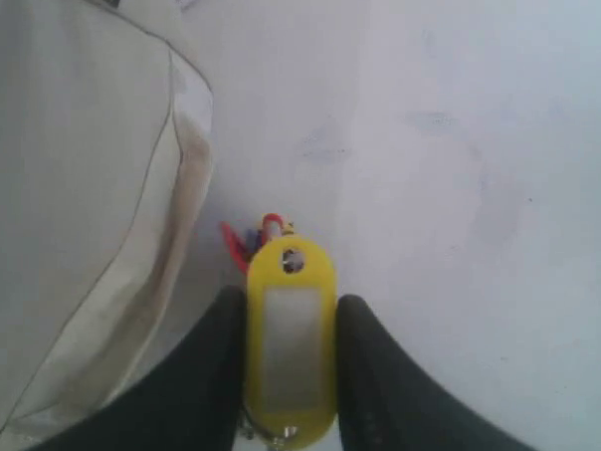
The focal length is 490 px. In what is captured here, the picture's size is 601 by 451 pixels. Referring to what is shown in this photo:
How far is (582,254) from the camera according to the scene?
1.003ft

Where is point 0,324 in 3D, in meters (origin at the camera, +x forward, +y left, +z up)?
(0.182, 0.110, -0.036)

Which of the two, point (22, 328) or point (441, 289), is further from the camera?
point (441, 289)

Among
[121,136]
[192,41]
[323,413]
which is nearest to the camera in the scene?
[323,413]

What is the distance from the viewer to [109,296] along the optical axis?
0.213 m

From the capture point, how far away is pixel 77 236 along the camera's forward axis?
188 millimetres

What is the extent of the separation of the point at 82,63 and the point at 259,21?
0.400 feet

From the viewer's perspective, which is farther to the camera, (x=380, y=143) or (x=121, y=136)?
(x=380, y=143)

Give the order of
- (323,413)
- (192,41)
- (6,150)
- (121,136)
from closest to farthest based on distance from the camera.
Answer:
(323,413) → (6,150) → (121,136) → (192,41)

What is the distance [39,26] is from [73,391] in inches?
6.05

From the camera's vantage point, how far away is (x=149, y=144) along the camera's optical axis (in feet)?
0.666

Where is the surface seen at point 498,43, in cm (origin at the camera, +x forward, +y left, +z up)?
(30.8, -12.4, 11.5)

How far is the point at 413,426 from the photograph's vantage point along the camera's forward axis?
6.9 cm

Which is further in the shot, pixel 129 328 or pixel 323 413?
pixel 129 328

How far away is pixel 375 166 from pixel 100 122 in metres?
0.154

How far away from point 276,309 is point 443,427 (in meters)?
0.048

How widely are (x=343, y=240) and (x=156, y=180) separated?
0.113 meters

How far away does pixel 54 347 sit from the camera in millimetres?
210

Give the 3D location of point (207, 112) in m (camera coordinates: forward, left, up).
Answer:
(0.241, 0.046, 0.056)

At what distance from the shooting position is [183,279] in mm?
256

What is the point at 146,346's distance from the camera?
0.230 meters

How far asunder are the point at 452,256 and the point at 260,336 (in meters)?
0.205

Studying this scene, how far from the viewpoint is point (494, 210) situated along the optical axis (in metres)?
0.296
